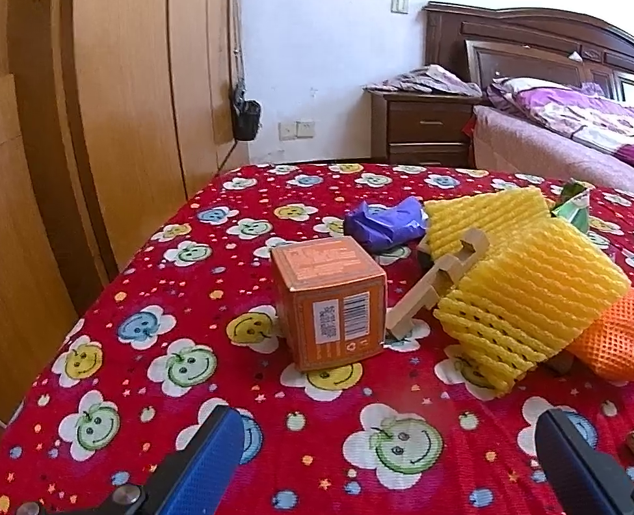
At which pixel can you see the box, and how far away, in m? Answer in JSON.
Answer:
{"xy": [329, 310], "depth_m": 0.169}

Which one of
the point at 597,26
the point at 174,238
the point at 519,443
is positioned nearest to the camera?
the point at 519,443

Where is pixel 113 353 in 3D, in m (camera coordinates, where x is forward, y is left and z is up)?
(0.203, 0.119, -0.050)

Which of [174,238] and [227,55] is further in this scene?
[227,55]

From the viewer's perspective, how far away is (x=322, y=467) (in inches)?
5.41

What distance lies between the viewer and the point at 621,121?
1.368 m

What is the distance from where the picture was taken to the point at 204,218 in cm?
35.8

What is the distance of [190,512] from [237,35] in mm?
1827

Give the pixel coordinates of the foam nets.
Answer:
[519, 294]

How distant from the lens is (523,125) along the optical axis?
1.366 m

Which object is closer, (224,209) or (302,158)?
(224,209)

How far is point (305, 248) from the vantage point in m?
0.196

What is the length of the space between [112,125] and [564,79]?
216.9 centimetres

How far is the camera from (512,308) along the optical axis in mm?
160

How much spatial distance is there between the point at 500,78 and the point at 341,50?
79.5 cm

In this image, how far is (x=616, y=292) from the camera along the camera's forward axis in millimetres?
132

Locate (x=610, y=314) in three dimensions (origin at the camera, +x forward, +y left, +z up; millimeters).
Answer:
(146, -133, -24)

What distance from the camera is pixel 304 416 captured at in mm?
160

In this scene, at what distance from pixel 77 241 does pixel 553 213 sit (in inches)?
20.11
